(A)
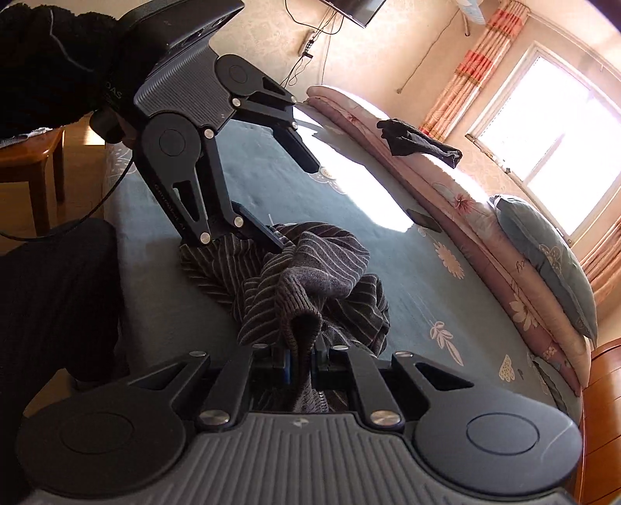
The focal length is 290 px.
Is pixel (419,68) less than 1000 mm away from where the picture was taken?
nope

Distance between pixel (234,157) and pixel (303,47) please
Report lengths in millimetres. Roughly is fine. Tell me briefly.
Roughly 1561 mm in a straight line.

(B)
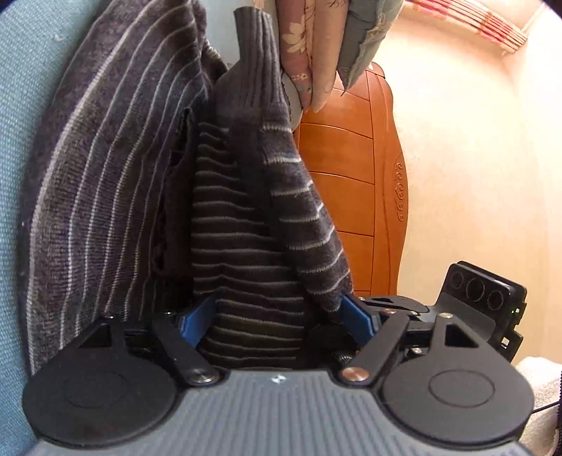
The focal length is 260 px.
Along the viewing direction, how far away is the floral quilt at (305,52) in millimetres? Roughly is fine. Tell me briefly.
Close to 672 mm.

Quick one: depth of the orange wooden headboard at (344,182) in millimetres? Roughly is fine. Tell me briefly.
Maybe 1169 mm.

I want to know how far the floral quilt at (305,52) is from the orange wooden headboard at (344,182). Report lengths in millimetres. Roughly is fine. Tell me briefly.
The distance is about 636 mm.

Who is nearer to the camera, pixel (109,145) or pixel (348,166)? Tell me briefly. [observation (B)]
Closer: pixel (109,145)

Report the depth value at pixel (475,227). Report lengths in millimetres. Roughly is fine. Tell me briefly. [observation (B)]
Looks like 1262 mm.

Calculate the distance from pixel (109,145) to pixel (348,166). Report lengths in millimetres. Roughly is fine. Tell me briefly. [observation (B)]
My estimate is 1219 mm.

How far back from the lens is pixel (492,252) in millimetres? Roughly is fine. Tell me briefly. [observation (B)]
Maybe 1233 mm.

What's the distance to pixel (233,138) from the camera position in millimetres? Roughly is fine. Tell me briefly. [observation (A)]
The camera is 677 mm from pixel (233,138).

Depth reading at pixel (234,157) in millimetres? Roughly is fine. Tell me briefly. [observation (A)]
Close to 610 mm.

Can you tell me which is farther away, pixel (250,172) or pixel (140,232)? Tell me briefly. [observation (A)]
That would be pixel (250,172).

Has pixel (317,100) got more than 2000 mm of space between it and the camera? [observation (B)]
nope

